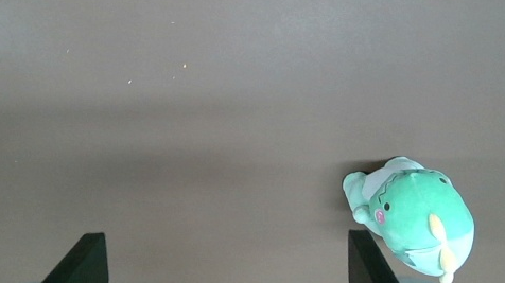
Measured across, the green plush toy at pixel (408, 204) comes to 9.9 cm.
The length of the green plush toy at pixel (408, 204) is about 15.0 cm.
Seen from the camera, the green plush toy at pixel (408, 204) lies at a depth of 42.8 cm.
